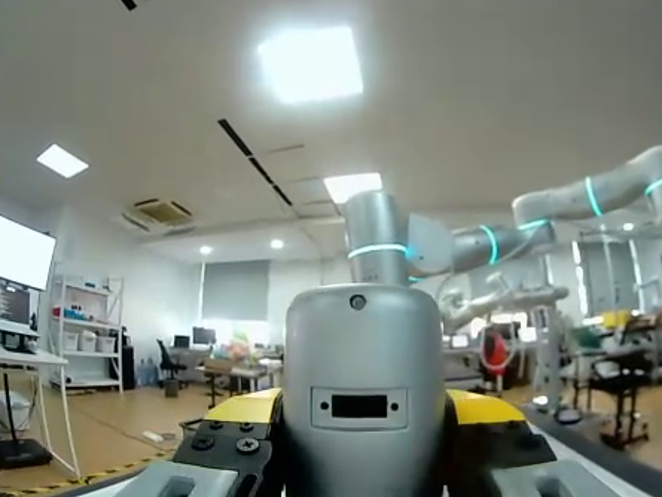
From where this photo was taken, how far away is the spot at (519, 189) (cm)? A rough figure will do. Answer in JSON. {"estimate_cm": 329}
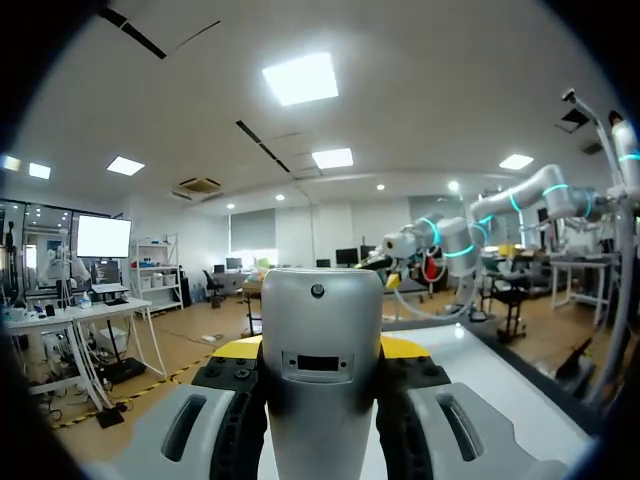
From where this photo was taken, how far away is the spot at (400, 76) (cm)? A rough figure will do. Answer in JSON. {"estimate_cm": 144}
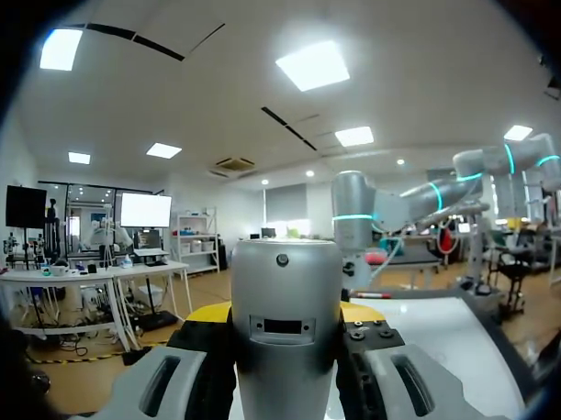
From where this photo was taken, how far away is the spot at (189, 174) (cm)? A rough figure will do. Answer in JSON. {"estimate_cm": 463}
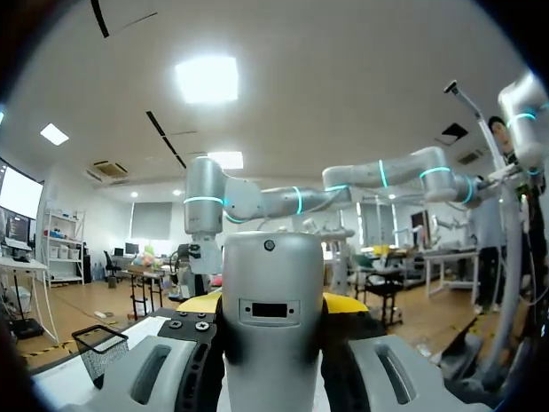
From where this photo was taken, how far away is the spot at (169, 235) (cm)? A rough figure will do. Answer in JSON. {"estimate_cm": 433}
